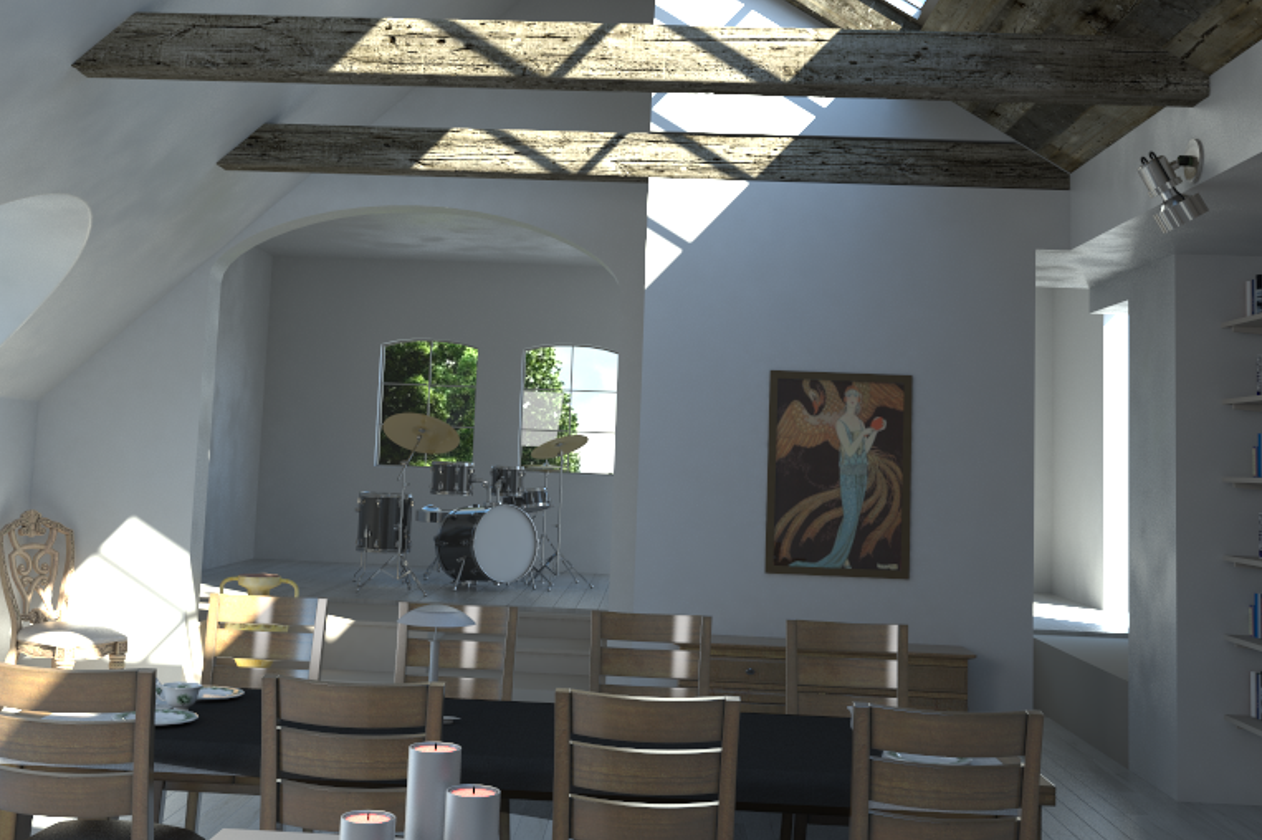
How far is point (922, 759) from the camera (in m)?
4.285
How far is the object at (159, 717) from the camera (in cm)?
442.8
